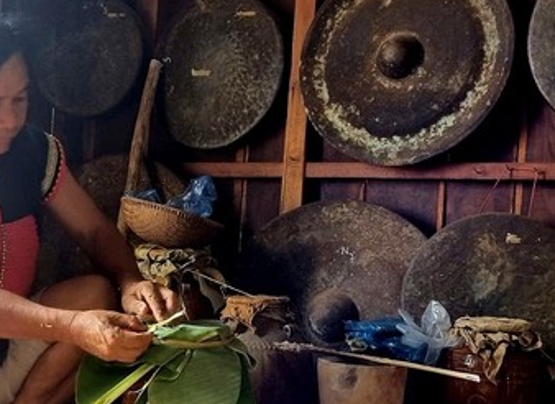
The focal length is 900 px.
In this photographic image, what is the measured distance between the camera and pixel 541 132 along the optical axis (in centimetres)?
315

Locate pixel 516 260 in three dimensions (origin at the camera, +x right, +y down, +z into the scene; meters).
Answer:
(0.77, 0.19, 3.03)

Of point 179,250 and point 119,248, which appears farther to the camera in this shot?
point 179,250

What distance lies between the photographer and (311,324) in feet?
9.08

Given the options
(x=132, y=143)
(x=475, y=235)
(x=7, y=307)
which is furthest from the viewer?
(x=132, y=143)

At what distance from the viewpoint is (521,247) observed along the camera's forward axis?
3.03m

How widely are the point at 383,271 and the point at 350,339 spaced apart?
720 millimetres

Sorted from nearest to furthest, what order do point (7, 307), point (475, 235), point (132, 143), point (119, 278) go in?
1. point (7, 307)
2. point (119, 278)
3. point (475, 235)
4. point (132, 143)

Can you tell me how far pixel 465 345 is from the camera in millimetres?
2683

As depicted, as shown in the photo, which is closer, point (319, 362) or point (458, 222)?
point (319, 362)

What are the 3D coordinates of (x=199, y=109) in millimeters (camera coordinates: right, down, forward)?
(-323, -381, 3726)

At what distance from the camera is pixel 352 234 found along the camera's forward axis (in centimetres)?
334

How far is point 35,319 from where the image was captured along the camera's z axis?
199 cm

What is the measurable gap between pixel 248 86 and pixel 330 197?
1.88 feet

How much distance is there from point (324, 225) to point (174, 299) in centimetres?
117

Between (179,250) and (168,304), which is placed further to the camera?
(179,250)

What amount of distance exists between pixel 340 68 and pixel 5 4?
1.82 m

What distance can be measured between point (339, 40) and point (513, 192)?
2.82ft

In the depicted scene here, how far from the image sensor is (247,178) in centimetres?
365

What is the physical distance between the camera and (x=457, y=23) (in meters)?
3.23

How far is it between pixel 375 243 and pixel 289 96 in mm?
682

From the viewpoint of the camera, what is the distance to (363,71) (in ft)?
11.1

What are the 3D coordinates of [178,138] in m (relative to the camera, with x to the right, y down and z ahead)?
(-0.41, -0.26, 3.75)
